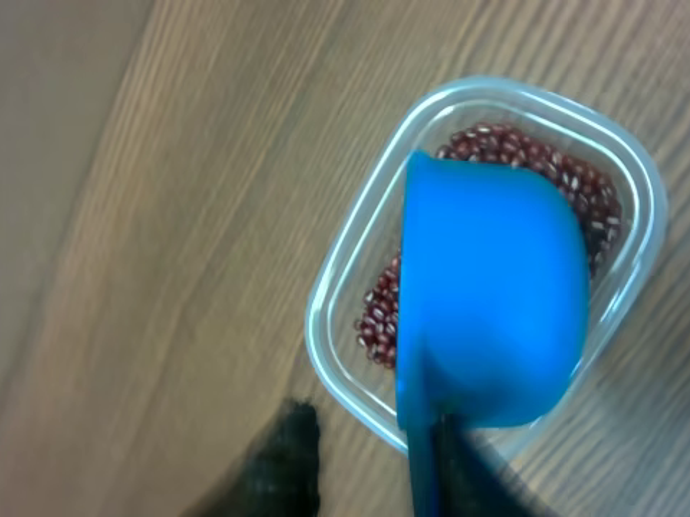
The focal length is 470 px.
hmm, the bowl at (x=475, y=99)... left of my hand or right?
right
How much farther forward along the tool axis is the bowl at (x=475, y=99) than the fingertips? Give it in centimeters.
~13.7 centimeters
